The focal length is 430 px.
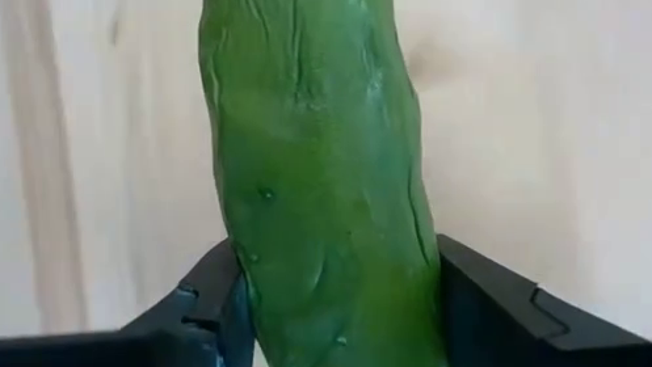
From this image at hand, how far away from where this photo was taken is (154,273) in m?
0.172

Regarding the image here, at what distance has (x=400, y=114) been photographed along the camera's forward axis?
0.277ft

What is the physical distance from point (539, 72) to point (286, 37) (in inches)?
4.15

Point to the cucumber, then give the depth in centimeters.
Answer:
(324, 172), 8.2 centimeters

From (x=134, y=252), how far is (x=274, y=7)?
0.436 ft

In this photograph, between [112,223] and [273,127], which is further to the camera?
[112,223]

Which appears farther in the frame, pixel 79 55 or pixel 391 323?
pixel 79 55

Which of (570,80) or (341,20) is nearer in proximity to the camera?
(341,20)

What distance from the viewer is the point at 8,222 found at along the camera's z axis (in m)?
0.185

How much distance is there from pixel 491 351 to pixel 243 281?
1.78 inches

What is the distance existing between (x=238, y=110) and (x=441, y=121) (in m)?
0.092

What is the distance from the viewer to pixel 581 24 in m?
0.145

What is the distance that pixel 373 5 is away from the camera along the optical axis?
0.082 meters

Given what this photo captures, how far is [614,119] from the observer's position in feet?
0.470

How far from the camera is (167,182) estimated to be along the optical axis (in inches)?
6.74

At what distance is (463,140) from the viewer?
151mm

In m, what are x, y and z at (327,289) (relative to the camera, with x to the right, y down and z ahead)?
(0.000, 0.021, 0.084)

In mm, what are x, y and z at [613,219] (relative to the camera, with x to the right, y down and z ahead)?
(94, 12, 143)
